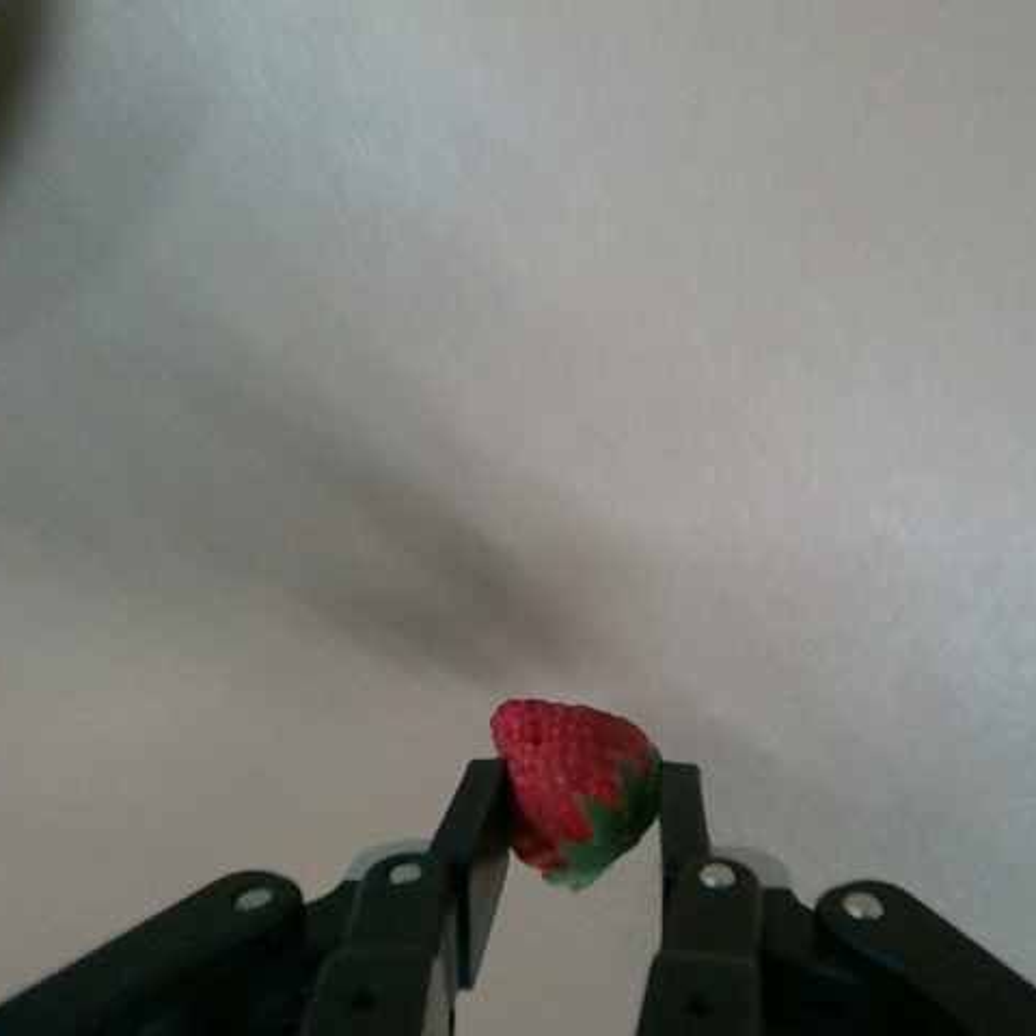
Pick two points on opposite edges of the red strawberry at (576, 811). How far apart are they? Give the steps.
Actual size ~ 3.2 cm
Opposite edges: (576, 706), (576, 890)
Apparent size = 890 - 706 = 184 px
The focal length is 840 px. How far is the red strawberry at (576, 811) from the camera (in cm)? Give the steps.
Depth = focal length * actual size / apparent size = 840 * 3.2 / 184 = 14.6 cm
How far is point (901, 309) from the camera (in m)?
0.20
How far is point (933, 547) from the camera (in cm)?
21.1
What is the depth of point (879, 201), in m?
0.20
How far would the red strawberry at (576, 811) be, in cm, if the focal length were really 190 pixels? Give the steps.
Depth = focal length * actual size / apparent size = 190 * 3.2 / 184 = 3.3 cm
